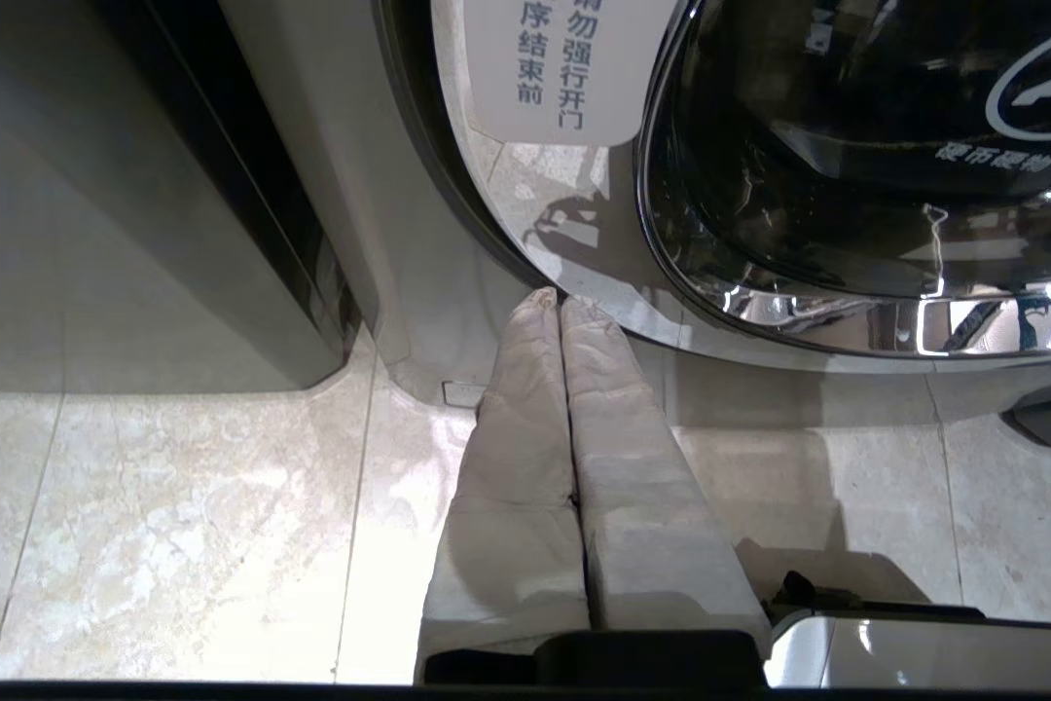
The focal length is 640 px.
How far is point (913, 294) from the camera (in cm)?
34.7
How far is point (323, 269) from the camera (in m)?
0.546
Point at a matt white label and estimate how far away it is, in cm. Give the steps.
Pixel: (561, 52)
Edges: (469, 73), (650, 73)
Size in pixels = 650 - 469 = 181 px
Actual size ≈ 5.1 cm
Distance = focal length × actual size / size in pixels = 640 × 5.1 / 181 = 18.0 cm
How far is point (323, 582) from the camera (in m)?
0.669
